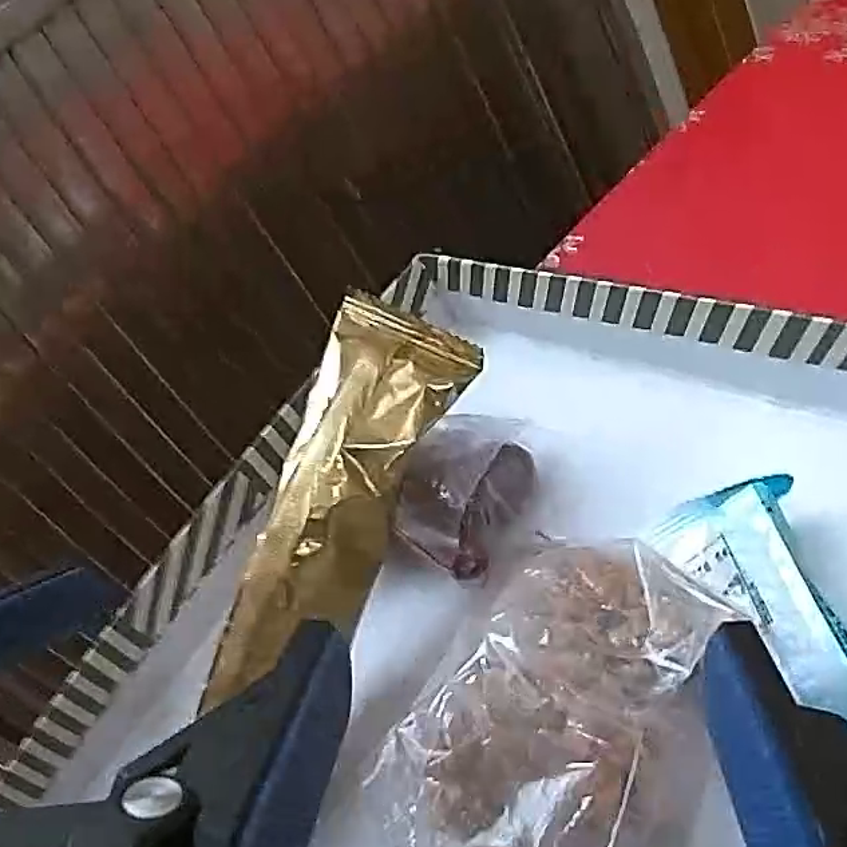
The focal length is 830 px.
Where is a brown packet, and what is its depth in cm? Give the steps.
Location: (388, 372)
Opposite edges: (273, 499), (385, 547)
Size in the image = √((385 - 273)² + (547 - 499)²) = 122 px
True size ≈ 3.4 cm
Depth = focal length · true size / size in the image = 830 · 3.4 / 122 = 23.1 cm
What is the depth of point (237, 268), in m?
0.478
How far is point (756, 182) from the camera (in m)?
0.338
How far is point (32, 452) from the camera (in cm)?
41.3
